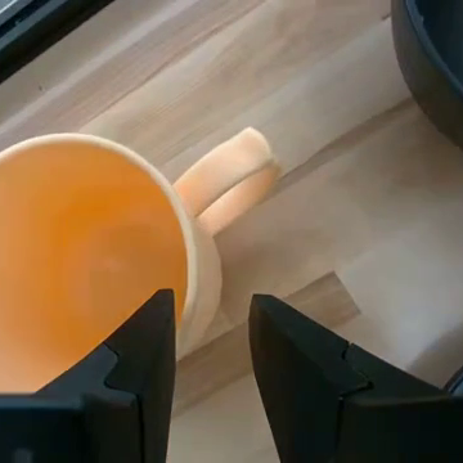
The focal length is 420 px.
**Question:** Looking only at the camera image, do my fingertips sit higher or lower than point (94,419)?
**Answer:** In the camera image, the fingertips appear higher than point (94,419).

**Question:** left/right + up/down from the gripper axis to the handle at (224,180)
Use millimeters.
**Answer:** You'd move 5mm to the right and 27mm up.

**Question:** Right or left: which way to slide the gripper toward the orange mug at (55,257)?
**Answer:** Left, that's it.

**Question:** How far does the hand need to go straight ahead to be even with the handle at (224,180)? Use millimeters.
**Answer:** 33mm more.

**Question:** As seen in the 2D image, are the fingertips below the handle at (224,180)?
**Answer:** Yes.

